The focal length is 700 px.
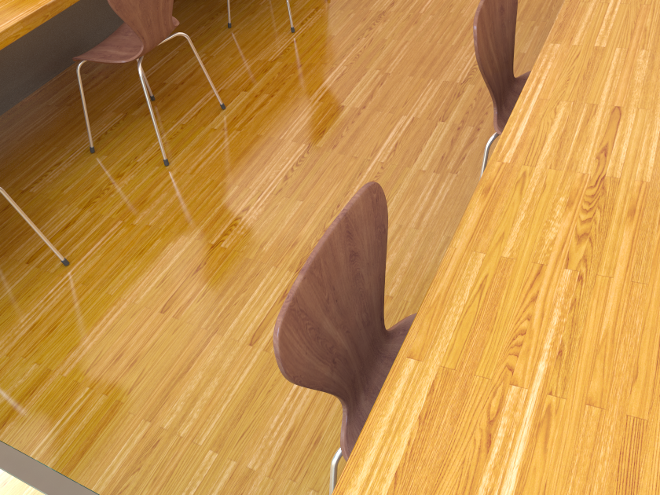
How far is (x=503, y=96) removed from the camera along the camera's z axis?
1.83m

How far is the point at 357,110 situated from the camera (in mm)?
2694

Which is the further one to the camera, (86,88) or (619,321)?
(86,88)

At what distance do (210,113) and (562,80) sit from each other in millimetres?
1673

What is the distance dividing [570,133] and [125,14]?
5.11 ft

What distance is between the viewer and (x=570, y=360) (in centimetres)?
95

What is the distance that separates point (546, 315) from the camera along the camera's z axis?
1011mm

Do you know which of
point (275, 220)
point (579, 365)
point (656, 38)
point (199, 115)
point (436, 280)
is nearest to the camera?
point (579, 365)

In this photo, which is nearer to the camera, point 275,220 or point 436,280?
point 436,280

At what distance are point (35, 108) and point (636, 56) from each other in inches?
99.1

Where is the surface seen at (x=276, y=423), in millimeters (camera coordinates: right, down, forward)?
(-128, 417, 1663)

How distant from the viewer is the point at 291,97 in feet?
9.32

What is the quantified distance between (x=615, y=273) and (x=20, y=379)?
1.54 metres

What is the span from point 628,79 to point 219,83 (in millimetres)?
1948

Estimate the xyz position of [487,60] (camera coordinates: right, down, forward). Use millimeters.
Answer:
(382, -455, 1683)

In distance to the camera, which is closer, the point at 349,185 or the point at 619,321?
the point at 619,321

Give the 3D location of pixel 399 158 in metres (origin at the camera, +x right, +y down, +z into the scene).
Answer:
(0.24, -0.31, 2.41)

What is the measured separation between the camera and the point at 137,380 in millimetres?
1819

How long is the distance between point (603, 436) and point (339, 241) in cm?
47

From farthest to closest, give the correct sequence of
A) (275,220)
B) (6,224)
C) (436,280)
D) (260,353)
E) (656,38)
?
(6,224)
(275,220)
(260,353)
(656,38)
(436,280)

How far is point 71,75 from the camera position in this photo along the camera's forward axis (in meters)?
3.29

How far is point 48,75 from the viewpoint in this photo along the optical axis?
10.7 feet

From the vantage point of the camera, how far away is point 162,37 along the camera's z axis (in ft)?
8.13
